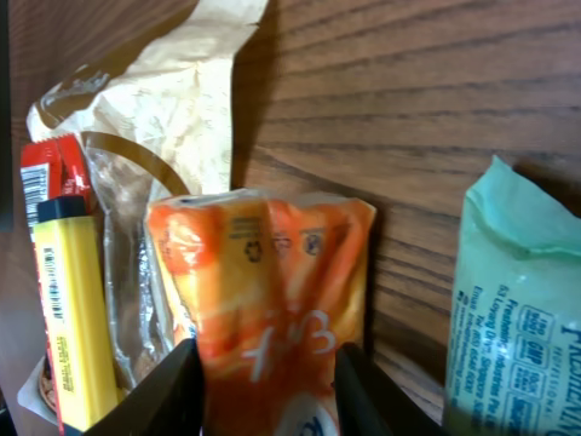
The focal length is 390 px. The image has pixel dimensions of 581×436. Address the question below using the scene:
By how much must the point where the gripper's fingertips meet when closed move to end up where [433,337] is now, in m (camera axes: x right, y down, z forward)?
(0.039, -0.005, 0.002)

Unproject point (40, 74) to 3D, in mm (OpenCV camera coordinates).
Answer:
(-218, -125, 330)

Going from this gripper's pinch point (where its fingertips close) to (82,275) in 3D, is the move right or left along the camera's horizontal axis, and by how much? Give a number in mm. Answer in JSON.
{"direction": "left", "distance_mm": 69}

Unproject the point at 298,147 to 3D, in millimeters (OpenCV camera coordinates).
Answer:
(2, -22, 124)

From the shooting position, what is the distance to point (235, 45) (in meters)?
0.12

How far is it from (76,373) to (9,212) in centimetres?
40.5

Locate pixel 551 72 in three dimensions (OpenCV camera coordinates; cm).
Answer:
(5.0, -2.8, 7.7)

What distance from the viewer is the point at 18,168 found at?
0.42 m

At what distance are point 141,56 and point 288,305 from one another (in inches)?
4.05

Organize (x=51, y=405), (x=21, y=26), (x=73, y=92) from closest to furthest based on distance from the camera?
(x=73, y=92) → (x=51, y=405) → (x=21, y=26)

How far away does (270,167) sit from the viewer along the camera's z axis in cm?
13.4

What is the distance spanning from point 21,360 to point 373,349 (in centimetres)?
52.1

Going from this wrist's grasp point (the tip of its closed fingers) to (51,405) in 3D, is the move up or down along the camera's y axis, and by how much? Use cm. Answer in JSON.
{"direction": "down", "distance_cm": 6.4}

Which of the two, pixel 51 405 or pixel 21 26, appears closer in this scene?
pixel 51 405

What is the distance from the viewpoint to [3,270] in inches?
20.48

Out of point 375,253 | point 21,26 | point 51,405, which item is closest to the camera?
point 375,253

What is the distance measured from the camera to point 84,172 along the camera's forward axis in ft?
0.52

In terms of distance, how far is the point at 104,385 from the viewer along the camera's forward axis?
0.449 feet

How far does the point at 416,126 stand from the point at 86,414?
0.467 feet

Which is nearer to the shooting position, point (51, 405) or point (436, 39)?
point (436, 39)

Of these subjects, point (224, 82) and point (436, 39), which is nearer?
point (436, 39)

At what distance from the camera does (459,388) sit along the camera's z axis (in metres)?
0.07

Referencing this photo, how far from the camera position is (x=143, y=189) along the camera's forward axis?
138 millimetres

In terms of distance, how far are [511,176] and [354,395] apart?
49 millimetres

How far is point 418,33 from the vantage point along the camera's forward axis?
0.10 meters

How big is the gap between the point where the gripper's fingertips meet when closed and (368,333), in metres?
0.03

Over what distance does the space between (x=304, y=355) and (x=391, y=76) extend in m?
0.07
